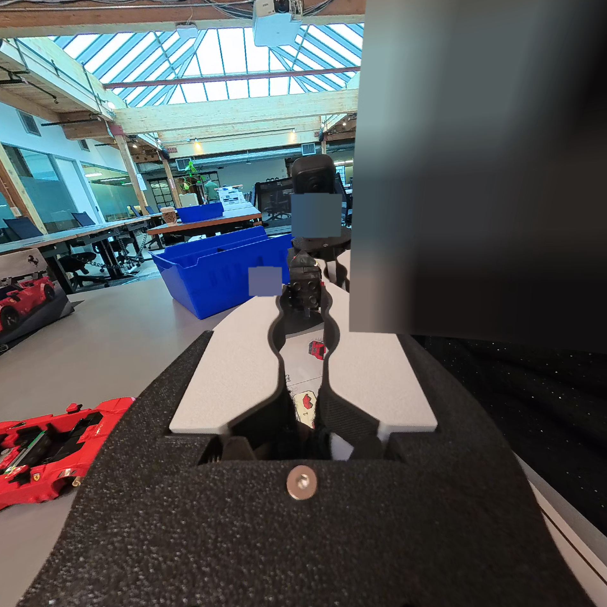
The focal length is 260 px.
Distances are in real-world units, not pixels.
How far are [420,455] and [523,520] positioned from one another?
0.061ft

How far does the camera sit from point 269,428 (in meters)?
0.07

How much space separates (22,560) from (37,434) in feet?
0.33

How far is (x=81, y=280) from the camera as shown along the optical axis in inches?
133.06

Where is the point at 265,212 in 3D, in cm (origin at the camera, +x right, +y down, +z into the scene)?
(-41.6, -98.3, 277.3)

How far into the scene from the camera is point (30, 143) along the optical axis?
4874mm

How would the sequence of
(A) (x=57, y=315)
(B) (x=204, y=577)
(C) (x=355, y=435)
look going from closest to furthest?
(B) (x=204, y=577) → (C) (x=355, y=435) → (A) (x=57, y=315)

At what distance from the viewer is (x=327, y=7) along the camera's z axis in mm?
3240

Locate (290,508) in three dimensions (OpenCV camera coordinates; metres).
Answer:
(-0.003, 0.037, 0.046)

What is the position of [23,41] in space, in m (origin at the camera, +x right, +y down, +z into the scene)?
(-4.061, -3.795, 3.706)

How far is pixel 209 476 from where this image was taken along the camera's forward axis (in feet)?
0.17

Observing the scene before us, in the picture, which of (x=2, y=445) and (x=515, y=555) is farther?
(x=2, y=445)

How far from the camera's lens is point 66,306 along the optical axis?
21.43 inches

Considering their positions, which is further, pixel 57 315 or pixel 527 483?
pixel 57 315

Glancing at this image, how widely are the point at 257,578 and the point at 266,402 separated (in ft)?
0.11

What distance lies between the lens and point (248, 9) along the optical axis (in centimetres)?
315.1

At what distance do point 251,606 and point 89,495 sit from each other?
3.9 cm

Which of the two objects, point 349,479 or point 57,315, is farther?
point 57,315

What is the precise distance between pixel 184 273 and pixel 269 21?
13.023 ft

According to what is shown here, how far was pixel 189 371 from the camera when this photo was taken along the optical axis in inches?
3.09

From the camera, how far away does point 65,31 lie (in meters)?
2.95

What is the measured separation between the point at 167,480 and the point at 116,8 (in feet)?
16.23

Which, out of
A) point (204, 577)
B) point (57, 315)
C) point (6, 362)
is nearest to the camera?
point (204, 577)
